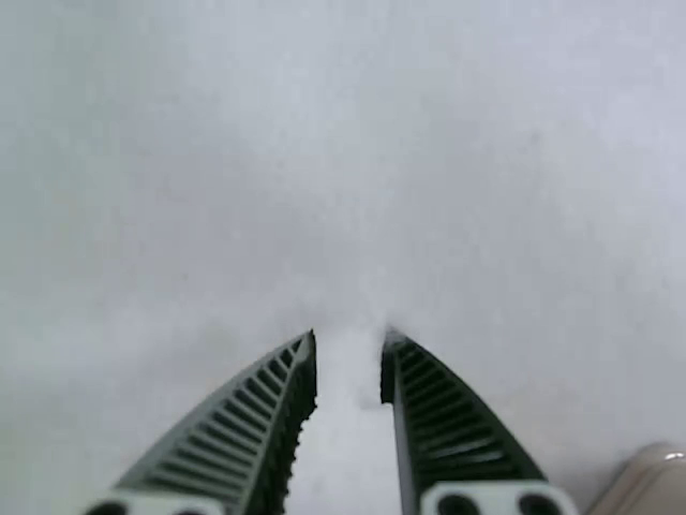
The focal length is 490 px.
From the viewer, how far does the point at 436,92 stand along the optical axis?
0.134 metres

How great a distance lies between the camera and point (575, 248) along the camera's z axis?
14.0cm

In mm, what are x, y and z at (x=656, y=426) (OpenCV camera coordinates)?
(99, 53, 148)

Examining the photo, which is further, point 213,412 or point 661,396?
point 661,396

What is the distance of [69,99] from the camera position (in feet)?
0.445

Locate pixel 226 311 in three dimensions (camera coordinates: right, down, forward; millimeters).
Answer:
(-31, 18, 143)

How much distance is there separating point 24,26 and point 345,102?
0.298 feet

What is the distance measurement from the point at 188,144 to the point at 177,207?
18mm

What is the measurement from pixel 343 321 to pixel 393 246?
0.026 metres

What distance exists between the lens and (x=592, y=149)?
136 mm

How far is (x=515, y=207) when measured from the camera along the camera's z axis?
0.138 meters

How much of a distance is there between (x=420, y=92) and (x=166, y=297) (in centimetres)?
9.3

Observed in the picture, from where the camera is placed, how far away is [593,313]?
142mm

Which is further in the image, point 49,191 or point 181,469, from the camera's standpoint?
point 49,191

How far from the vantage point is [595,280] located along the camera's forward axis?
14.1 centimetres

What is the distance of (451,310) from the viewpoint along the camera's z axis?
0.466ft

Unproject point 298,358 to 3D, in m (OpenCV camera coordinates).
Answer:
(-0.008, 0.026, 0.116)

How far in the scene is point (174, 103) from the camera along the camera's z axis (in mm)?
136

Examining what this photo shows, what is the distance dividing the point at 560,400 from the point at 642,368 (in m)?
0.027

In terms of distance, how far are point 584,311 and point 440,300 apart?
4.2 centimetres
